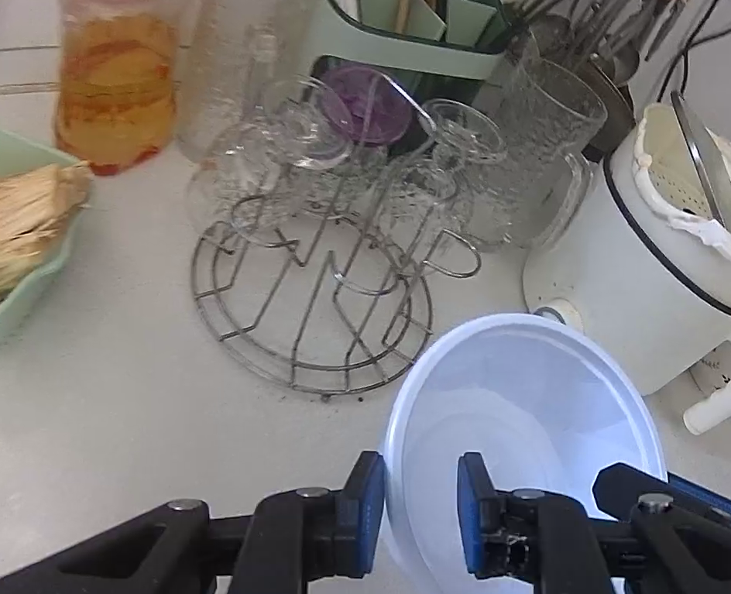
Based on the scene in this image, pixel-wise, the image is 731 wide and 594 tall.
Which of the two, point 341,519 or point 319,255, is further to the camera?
point 319,255

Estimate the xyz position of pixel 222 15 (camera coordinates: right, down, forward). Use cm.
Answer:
(-9.8, -18.7, 35.0)

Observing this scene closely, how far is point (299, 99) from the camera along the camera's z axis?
1.000ft

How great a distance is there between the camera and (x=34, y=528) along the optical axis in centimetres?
23.8

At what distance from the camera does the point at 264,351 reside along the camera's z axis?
34.8 cm

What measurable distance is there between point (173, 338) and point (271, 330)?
0.06 metres

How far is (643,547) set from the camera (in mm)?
82

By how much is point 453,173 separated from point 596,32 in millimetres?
251

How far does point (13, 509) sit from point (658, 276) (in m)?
0.40

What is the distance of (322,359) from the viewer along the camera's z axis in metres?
0.36

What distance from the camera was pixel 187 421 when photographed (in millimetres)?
305

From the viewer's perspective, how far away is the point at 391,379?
36.7cm

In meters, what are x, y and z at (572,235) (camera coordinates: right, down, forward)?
(0.147, -0.046, 0.399)

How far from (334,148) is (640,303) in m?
0.22

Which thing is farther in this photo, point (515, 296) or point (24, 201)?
point (515, 296)

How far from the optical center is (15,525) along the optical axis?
0.770 ft

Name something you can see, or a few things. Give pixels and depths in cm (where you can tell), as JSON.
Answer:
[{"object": "wire glass rack", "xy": [310, 310]}, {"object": "white electric pot", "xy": [666, 279], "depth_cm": 33.6}, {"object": "red-lidded jar", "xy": [124, 63], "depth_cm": 34.3}, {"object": "white plastic bowl", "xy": [526, 411], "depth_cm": 20.8}, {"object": "utensil holder", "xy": [418, 25], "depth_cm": 40.0}]

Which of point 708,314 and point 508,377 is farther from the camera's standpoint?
point 708,314
